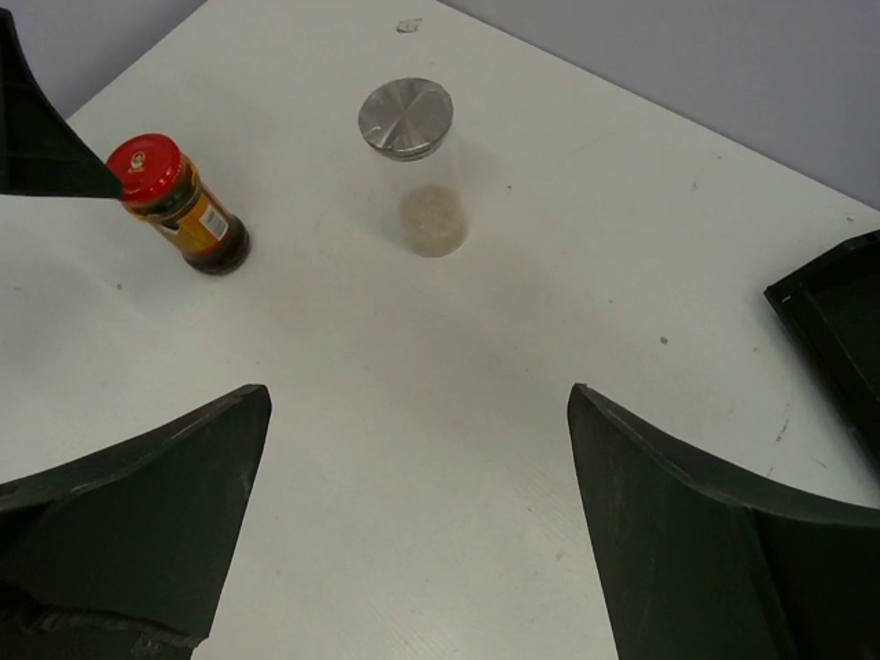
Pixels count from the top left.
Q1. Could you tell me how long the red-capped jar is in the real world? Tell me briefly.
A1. around 5.6 inches

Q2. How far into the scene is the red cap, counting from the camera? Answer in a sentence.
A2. Its depth is about 16.7 inches.

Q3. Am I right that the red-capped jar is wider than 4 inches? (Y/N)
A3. N.

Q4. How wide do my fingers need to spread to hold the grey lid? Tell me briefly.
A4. Close to 2.7 inches.

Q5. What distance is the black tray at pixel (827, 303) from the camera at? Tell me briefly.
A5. Depth: 17.4 inches.

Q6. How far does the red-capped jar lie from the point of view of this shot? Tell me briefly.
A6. Looks like 16.7 inches.

